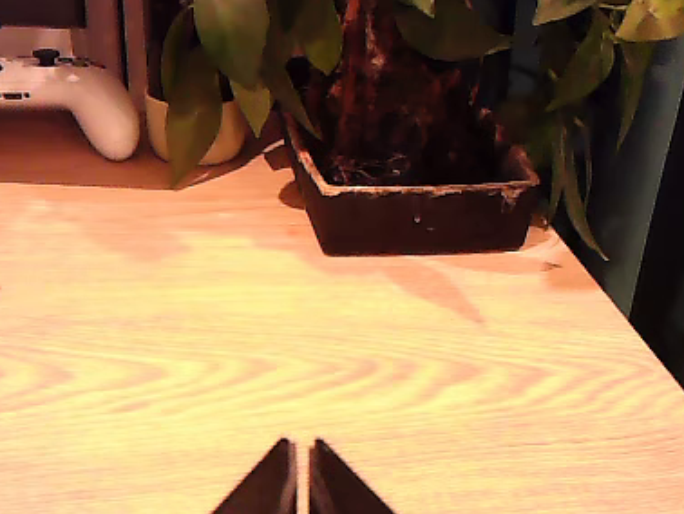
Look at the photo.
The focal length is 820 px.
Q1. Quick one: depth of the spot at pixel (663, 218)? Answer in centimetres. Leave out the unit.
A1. 64.3

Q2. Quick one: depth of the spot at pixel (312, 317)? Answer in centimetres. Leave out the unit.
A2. 40.0

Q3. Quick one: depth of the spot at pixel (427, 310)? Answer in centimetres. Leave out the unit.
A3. 41.4

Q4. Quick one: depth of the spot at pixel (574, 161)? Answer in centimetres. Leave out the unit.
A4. 51.0

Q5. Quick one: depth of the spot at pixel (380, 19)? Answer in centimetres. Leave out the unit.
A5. 46.0

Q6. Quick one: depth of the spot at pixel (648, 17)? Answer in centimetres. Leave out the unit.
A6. 36.6

